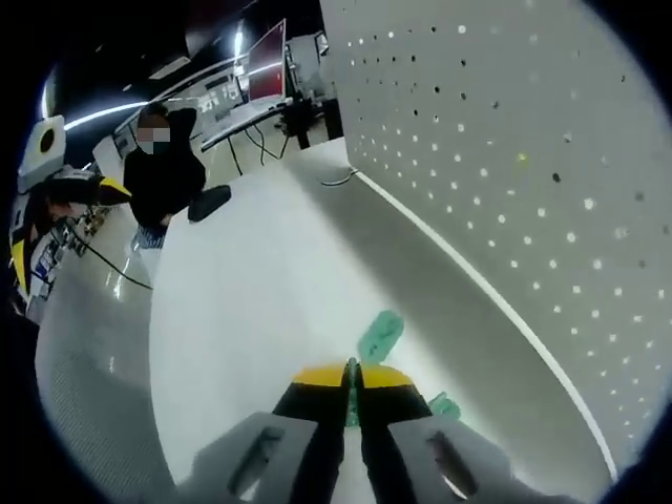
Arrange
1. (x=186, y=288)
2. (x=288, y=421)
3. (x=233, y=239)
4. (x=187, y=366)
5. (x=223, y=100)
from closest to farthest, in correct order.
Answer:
(x=288, y=421) < (x=187, y=366) < (x=186, y=288) < (x=233, y=239) < (x=223, y=100)

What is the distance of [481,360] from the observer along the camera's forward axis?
14.3 cm

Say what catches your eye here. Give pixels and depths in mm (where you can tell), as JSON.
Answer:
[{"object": "white table", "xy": [252, 303], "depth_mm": 211}, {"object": "seated person", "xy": [156, 173]}, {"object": "pegboard", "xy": [504, 158], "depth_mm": 108}]

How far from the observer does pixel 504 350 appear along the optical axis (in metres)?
0.143

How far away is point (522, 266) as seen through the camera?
0.131 metres

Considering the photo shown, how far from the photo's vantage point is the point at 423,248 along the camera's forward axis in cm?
22.6

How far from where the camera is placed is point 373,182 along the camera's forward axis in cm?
32.0

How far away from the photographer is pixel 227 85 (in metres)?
3.520

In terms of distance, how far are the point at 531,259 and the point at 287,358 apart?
0.208m

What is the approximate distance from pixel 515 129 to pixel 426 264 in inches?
5.96

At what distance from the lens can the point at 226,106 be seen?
3.814 metres

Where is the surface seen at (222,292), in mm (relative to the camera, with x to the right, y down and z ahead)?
(-149, 40, 226)

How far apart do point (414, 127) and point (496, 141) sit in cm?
8.6

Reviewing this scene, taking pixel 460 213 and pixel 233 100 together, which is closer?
pixel 460 213

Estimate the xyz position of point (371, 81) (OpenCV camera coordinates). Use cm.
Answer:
(2.3, -18.8, 18.1)

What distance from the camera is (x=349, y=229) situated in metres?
0.261

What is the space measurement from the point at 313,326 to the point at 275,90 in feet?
1.951

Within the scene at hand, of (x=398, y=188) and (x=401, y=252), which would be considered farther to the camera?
(x=398, y=188)
